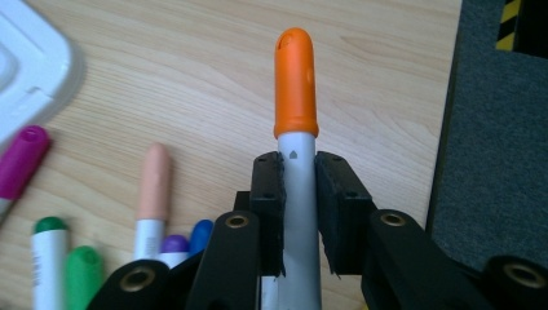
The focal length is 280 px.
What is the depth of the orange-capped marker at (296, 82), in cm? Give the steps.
Physical span ≈ 1.7 cm
Opposite edges: (275, 82), (314, 82)
Span in the image = 314 - 275 = 39 px
Distance = focal length × physical span / span in the image = 280 × 1.7 / 39 = 12.2 cm
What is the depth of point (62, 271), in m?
0.150
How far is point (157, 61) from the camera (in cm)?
21.0
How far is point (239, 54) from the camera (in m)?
0.210
